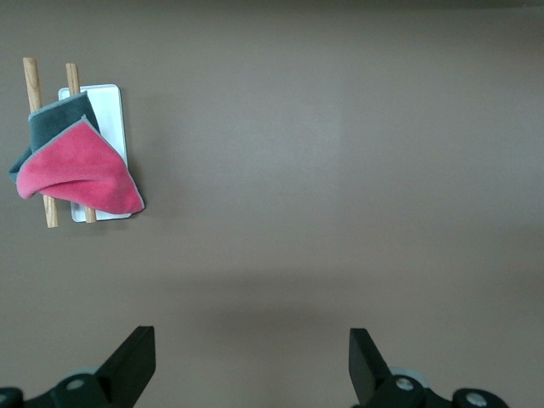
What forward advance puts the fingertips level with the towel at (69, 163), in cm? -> Still 32.4 centimeters.
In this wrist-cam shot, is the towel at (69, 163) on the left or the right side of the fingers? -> Left for the towel at (69, 163).
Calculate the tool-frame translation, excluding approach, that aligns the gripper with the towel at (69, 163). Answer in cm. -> Move 29.1 centimeters left and 9.9 centimeters up.
